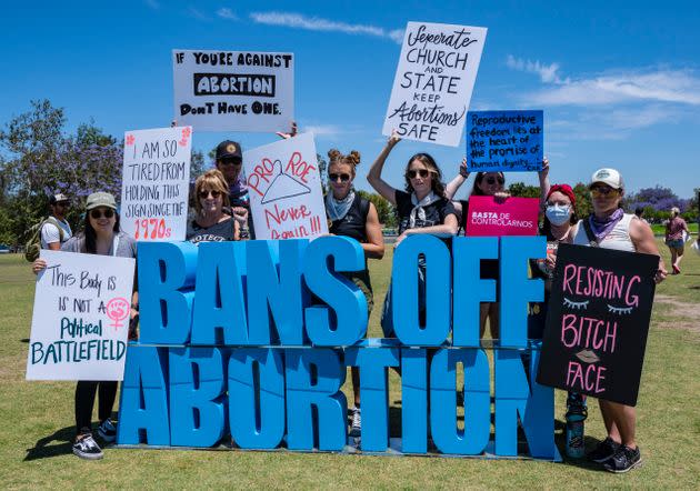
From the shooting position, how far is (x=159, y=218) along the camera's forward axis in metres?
4.98

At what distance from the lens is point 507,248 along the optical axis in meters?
4.47

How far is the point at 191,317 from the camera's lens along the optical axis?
191 inches

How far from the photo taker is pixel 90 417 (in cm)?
470

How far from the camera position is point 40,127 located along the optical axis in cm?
3431

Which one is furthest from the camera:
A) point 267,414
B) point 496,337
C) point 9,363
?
point 9,363

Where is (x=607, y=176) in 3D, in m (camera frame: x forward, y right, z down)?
(4.16, 1.77, -0.48)

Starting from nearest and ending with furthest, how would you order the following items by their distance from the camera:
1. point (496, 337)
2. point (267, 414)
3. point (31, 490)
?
point (31, 490) → point (267, 414) → point (496, 337)

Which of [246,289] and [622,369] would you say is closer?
[622,369]

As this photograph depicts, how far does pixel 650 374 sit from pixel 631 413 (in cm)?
279

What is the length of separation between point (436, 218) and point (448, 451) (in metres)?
1.78

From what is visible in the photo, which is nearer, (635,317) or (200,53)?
(635,317)

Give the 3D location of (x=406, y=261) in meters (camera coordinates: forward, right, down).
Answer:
(4.56, 0.42, 0.12)

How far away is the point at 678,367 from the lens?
274 inches

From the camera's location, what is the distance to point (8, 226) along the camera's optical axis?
41906mm

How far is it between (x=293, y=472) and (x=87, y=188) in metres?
30.0

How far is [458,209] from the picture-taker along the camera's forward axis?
4.86 metres

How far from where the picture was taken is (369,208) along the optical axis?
493 centimetres

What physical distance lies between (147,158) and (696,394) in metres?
5.59

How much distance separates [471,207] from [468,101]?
955mm

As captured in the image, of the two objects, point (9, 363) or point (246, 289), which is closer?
point (246, 289)

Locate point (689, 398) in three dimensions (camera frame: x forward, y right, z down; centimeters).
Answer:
(578, 325, 146)

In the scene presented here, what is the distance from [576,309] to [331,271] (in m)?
1.80
